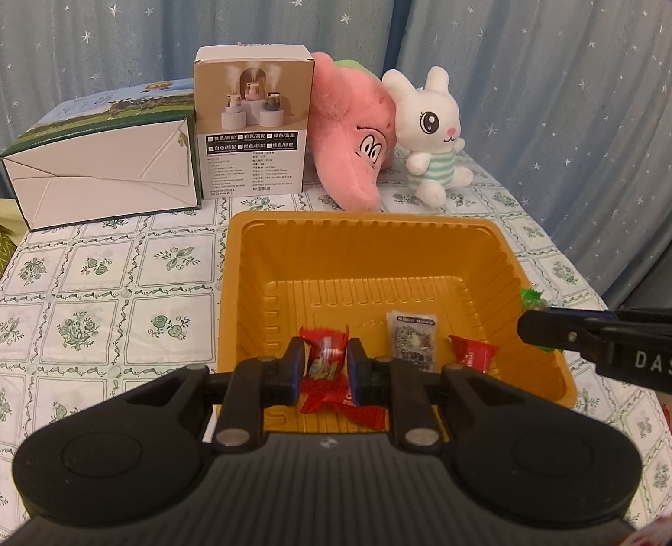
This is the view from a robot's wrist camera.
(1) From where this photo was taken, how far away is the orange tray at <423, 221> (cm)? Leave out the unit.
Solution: 29.6
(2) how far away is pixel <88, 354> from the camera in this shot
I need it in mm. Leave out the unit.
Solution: 219
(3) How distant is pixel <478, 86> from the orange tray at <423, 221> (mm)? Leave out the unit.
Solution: 492
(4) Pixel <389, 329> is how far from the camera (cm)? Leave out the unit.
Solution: 27.4
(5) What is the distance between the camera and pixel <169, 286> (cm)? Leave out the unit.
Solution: 28.6
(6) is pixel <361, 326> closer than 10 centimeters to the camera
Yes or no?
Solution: no
